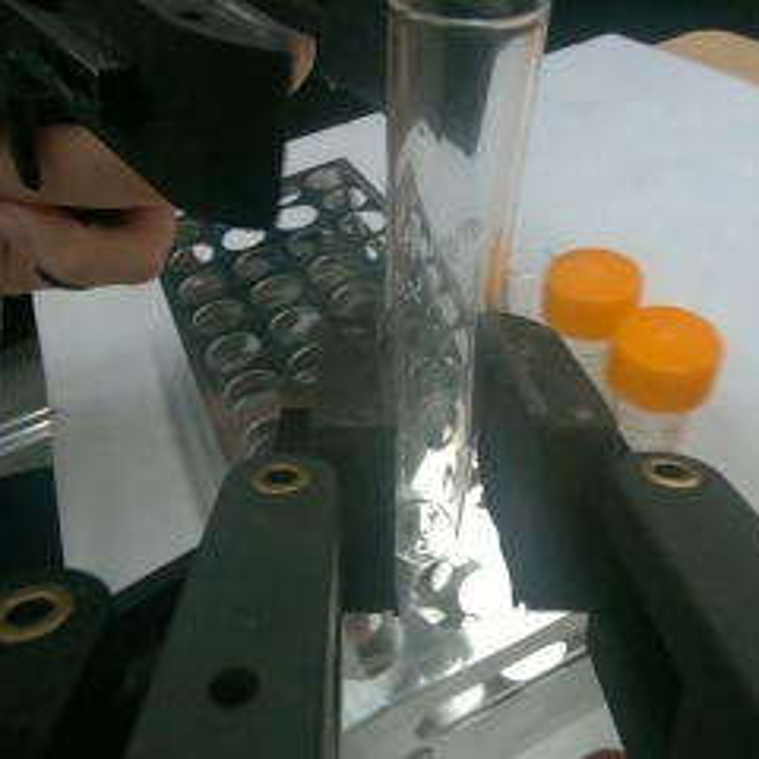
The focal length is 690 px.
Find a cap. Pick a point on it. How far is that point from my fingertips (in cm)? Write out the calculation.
Where the fingertips would meet: pixel (439, 419), depth ≈ 11.2 cm
Cap: pixel (662, 368), depth ≈ 12.8 cm
Forward = object depth − fingertip depth = 12.8 − 11.2 = 1.6 cm
Right of the fingertips ≈ 4.3 cm
Down from the fingertips ≈ -0.9 cm
Total distance = √(forward² + right² + down²) = √(1.6² + 4.3² + (-0.9)²) = 4.7 cm
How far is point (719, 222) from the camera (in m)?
0.37
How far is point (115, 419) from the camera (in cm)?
32.9
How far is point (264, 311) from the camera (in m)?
0.25
